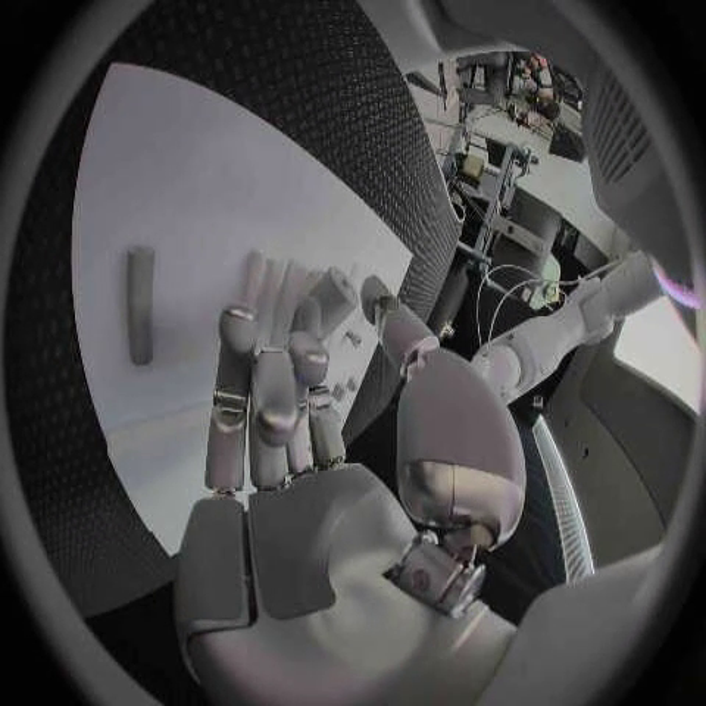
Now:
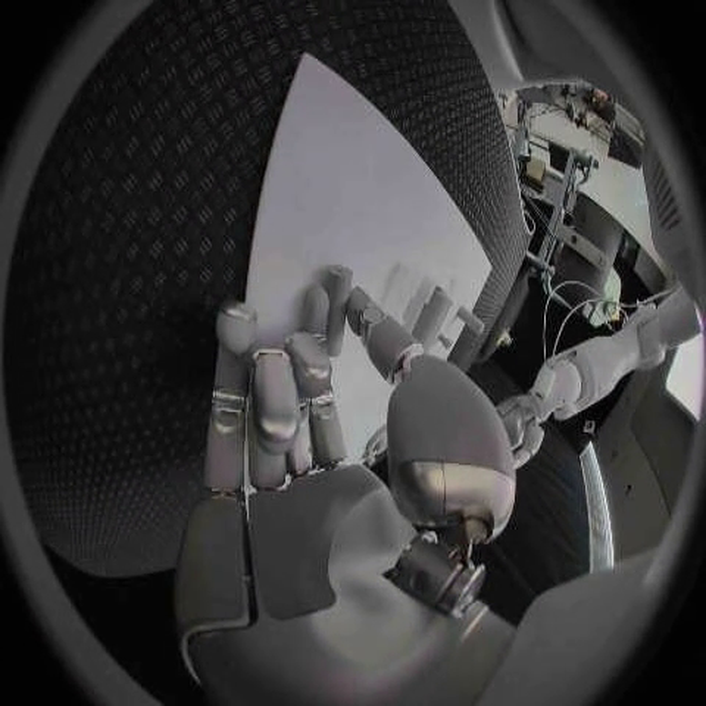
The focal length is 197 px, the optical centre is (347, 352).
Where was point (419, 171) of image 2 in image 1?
[274, 144]
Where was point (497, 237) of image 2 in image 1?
[420, 228]
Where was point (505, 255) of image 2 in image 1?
[431, 246]
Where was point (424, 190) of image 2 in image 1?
[285, 166]
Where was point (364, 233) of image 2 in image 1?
[199, 228]
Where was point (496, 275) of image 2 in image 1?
[422, 266]
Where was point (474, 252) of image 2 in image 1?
[383, 238]
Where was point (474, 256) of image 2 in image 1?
[384, 243]
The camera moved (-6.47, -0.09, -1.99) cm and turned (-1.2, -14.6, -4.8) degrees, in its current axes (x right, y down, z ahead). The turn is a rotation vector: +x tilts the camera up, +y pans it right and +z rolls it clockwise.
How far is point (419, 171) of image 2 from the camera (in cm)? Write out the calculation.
Same point in image 1: (274, 144)
Lens distortion: too large to triangulate
Depth by eye ≈ 11.6 cm
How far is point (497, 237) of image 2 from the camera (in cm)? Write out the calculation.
Same point in image 1: (420, 228)
Lens distortion: too large to triangulate
Depth by eye ≈ 26.8 cm
